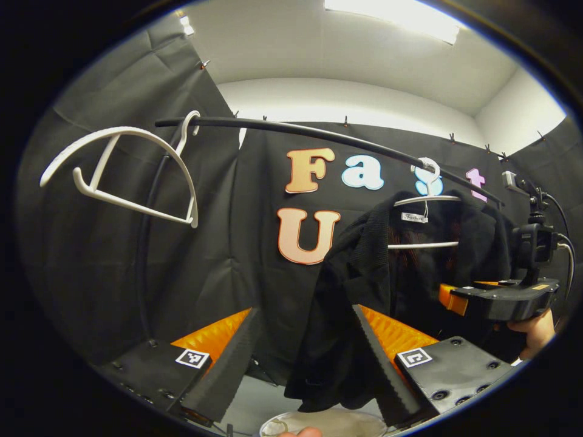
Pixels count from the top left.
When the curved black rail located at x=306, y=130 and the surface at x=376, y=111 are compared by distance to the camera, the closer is the curved black rail located at x=306, y=130.
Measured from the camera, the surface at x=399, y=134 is 997 mm away.
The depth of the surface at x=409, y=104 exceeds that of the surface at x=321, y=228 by 270 mm.
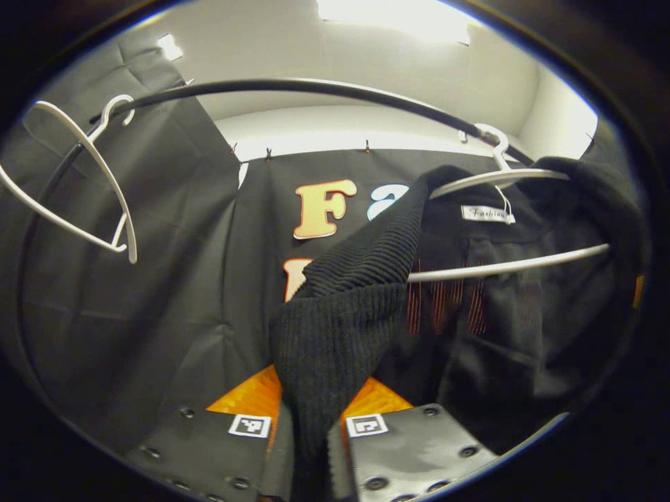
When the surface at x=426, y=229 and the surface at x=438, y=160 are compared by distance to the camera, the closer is the surface at x=426, y=229.
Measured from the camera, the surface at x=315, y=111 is 1487 mm away.
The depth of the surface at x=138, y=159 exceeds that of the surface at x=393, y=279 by 319 mm.
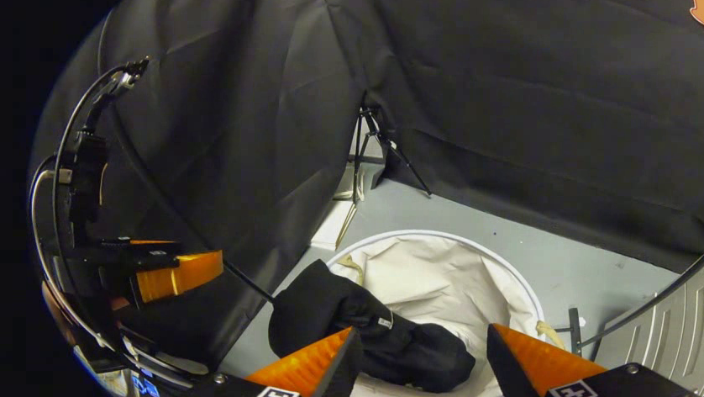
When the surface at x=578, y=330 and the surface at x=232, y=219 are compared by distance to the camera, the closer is the surface at x=578, y=330.
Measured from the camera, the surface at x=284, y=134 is 1033 mm away.
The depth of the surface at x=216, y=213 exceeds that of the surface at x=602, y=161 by 459 mm.
